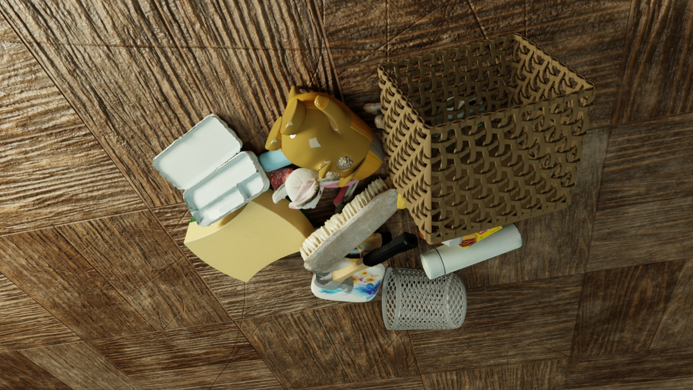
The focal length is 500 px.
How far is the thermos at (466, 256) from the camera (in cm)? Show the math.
Edges: (423, 268), (520, 233)
True size across the view: about 24.1 cm
Size in the image = sqrt((520 - 423)^2 + (268 - 233)^2) = 103 px
Distance = focal length * true size / size in the image = 500 * 24.1 / 103 = 117.0 cm
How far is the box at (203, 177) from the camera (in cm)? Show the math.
Edges: (184, 134), (240, 207)
True size across the view: about 18.9 cm
Size in the image = sqrt((240 - 184)^2 + (207 - 134)^2) = 92 px
Distance = focal length * true size / size in the image = 500 * 18.9 / 92 = 102.7 cm
